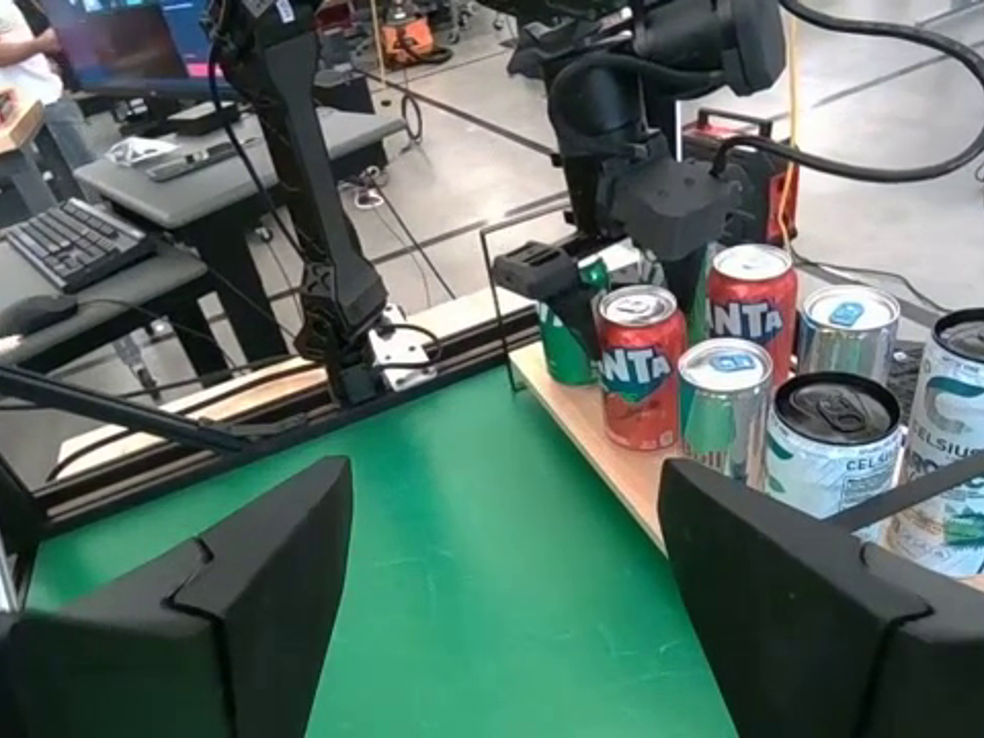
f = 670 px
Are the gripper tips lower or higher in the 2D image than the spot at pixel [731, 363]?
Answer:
In the 2D image, the gripper tips appear lower than the spot at pixel [731, 363].
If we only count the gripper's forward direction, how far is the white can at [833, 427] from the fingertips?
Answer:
Approximately 0.192 metres.
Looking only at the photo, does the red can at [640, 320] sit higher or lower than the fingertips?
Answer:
In the photo, the red can at [640, 320] appears higher than the fingertips.
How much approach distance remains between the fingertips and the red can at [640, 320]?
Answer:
Roughly 0.379 metres ahead of the tips.
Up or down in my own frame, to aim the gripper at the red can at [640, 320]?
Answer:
To aim directly at the red can at [640, 320], the end effector must shift, in its own frame, down.
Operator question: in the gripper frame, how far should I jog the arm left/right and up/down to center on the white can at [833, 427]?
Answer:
It's 0.176 metres to the right and 0.082 metres down.
